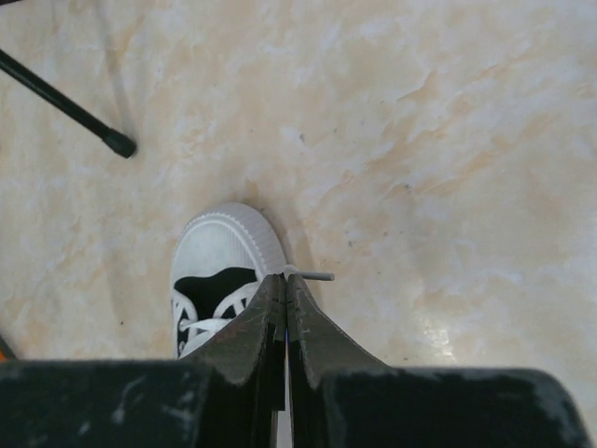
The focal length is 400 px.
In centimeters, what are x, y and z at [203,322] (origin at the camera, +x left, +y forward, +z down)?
(6.2, 26.2, 6.4)

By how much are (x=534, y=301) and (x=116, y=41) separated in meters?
0.405

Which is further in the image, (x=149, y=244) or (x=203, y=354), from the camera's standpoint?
(x=149, y=244)

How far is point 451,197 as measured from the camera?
0.243 m

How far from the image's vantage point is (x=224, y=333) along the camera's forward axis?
9.1 cm

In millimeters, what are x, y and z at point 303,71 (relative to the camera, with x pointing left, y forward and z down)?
(-4, 289, -109)

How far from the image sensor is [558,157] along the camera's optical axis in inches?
8.58

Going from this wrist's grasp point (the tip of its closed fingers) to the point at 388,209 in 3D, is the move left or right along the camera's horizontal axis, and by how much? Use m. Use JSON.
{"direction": "right", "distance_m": 0.063}

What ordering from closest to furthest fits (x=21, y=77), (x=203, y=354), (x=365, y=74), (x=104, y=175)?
(x=203, y=354)
(x=365, y=74)
(x=21, y=77)
(x=104, y=175)

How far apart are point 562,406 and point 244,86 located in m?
0.312

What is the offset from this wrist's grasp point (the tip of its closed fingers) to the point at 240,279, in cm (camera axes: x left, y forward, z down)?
(3.3, 11.3, 1.4)

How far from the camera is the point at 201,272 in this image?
27.8cm

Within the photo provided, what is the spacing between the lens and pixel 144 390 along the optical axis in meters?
0.032

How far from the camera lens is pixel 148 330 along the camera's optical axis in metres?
0.359

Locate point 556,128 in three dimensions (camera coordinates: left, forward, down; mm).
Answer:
(-140, 218, -52)

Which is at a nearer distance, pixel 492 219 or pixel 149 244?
pixel 492 219

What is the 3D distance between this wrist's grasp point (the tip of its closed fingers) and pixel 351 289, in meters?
0.132

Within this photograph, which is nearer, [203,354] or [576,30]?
[203,354]

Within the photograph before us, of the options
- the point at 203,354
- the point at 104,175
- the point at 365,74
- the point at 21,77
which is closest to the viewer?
the point at 203,354

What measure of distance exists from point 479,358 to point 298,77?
0.220m

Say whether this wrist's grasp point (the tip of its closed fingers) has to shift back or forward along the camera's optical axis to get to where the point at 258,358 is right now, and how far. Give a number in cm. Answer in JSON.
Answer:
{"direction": "back", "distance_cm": 7.5}

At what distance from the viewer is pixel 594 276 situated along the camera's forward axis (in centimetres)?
21.0

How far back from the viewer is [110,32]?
0.385m

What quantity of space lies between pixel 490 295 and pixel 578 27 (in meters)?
0.152

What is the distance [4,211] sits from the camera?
0.469m

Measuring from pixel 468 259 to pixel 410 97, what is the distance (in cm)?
10.6

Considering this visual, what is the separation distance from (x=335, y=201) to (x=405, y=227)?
0.051m
